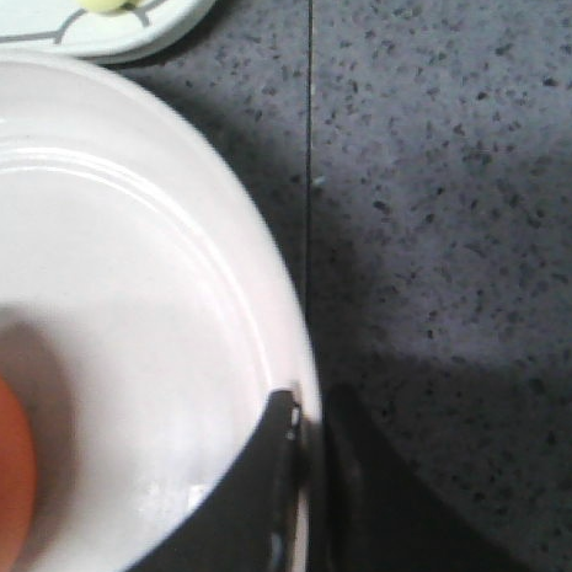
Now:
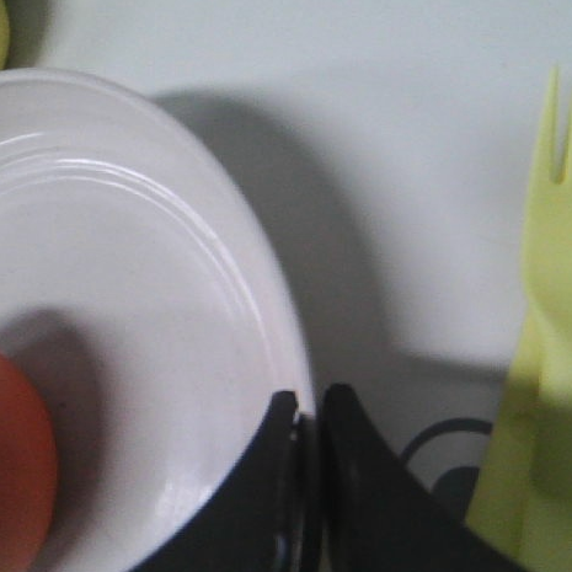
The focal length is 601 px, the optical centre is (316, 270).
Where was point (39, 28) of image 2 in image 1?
out of view
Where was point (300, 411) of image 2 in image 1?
on the gripper
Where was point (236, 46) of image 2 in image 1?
out of view
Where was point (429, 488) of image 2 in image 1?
on the gripper
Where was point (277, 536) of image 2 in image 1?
on the gripper
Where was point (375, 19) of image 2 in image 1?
out of view
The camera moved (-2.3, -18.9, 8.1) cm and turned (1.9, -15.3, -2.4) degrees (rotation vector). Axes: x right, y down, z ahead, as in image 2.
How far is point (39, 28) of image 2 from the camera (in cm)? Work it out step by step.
Match in image 1: out of view, so can't triangulate
Depth by eye ≈ 24.2 cm
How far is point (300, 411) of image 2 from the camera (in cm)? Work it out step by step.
Match in image 1: it moves with the camera, so can't triangulate
Depth by eye ≈ 10.5 cm
